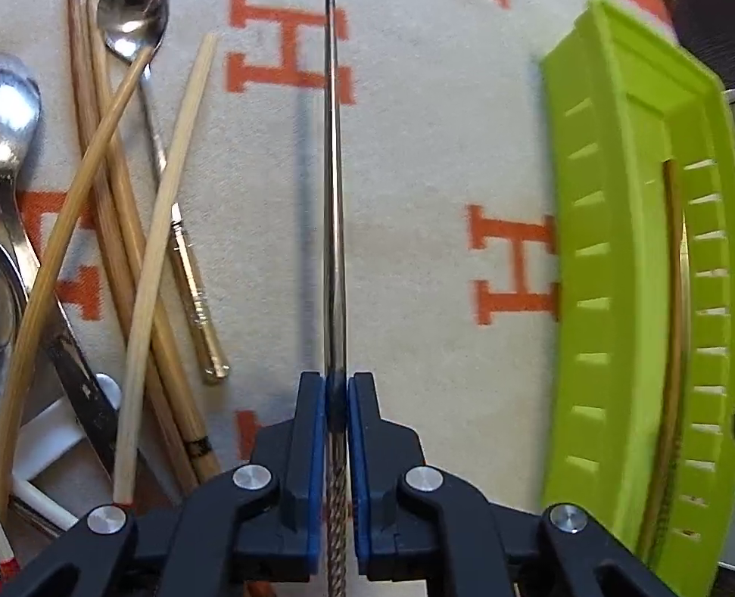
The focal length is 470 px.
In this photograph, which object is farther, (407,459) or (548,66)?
(548,66)

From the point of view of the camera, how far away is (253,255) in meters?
0.142

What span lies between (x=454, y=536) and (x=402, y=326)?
95mm

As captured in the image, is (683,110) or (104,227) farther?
(683,110)

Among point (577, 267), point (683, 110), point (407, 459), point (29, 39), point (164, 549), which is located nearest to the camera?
point (164, 549)

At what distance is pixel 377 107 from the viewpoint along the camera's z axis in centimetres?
15.9

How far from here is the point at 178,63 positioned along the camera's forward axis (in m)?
0.134

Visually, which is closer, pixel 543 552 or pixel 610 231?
pixel 543 552

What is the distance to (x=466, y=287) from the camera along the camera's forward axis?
0.168 m

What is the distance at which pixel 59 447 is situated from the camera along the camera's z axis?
113 millimetres

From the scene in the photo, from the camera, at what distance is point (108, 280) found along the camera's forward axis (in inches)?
4.88

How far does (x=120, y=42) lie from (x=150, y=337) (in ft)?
0.329

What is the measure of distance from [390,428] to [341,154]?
95 millimetres

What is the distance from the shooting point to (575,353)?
0.171 meters

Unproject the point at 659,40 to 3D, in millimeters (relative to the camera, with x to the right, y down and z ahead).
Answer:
(146, -121, 168)

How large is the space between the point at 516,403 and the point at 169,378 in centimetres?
12.7

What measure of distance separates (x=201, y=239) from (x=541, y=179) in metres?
0.138

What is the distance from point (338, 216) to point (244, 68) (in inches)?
2.53

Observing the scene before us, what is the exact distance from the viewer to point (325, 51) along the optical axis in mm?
151

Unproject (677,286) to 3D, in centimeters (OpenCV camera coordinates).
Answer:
(16.8, -0.4, 21.2)

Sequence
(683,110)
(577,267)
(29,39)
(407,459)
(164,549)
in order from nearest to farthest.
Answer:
(164,549) < (407,459) < (29,39) < (577,267) < (683,110)

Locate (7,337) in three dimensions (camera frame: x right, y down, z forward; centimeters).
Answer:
(-10.7, 1.4, 11.0)

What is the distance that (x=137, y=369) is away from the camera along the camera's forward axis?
0.116 meters
